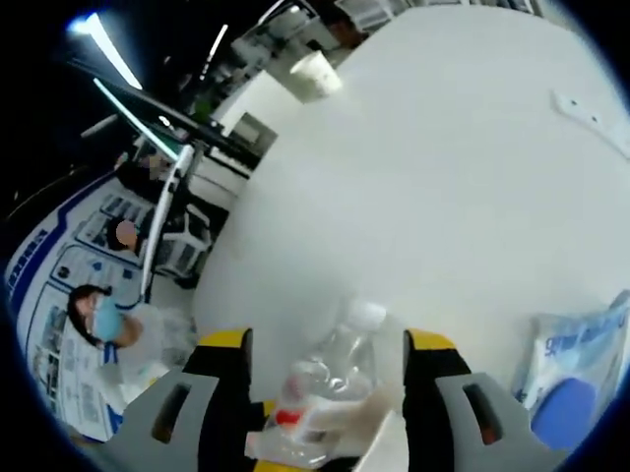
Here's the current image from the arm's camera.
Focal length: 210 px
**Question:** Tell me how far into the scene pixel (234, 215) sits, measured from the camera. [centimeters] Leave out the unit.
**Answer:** 39

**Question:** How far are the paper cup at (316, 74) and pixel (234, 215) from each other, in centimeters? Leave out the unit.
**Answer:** 31

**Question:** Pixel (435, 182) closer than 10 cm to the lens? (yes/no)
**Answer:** no

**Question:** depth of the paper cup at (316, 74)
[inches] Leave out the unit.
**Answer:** 11

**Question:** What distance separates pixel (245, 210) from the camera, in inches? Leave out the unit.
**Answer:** 14

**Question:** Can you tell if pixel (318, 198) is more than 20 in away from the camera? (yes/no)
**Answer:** no

